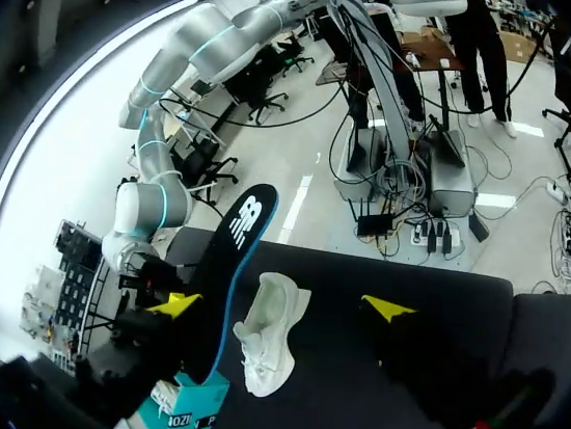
Input: What's the distance to the point at column 338, row 389 from the camera position, in m?
Output: 0.32 meters.
Input: What's the distance to the point at column 325, row 384 from the camera position, in m?
Output: 0.34 meters.
Input: What's the distance to the point at column 314, row 199 from the camera position, in m?
Output: 1.62 meters.
